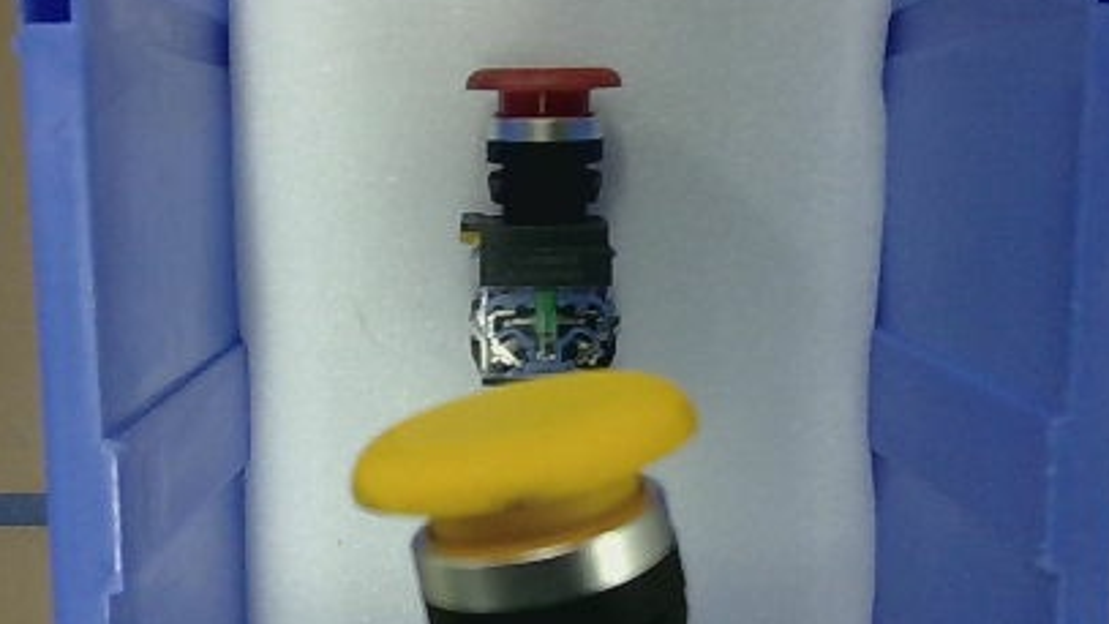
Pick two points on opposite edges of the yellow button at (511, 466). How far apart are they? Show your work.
True span ≈ 4.1 cm
Opposite edges: (359, 497), (690, 431)
Apparent span = √((690 − 359)² + (497 − 431)²) = 338 px
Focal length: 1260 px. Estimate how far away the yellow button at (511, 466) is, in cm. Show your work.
Distance = focal length × true span ÷ apparent span = 1260 × 4.1 ÷ 338 = 15.3 cm
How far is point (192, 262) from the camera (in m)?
0.295
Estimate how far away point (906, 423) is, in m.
0.315
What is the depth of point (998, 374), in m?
0.264
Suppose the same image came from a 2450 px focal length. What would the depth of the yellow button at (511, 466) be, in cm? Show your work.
Distance = focal length × true span ÷ apparent span = 2450 × 4.1 ÷ 338 = 29.7 cm
